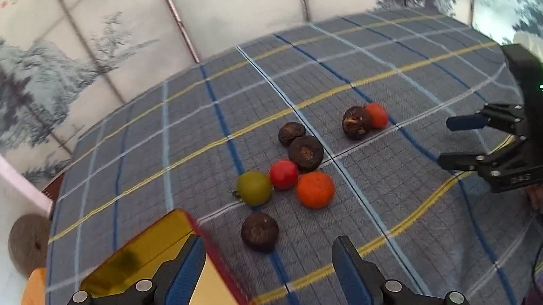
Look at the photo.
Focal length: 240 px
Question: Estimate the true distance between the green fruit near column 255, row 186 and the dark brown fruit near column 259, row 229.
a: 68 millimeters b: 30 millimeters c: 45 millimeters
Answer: c

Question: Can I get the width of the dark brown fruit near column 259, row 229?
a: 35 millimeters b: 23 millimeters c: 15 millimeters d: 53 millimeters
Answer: a

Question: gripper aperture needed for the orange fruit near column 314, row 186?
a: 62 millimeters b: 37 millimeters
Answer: b

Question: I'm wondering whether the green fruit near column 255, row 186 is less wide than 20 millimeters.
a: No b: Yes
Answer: a

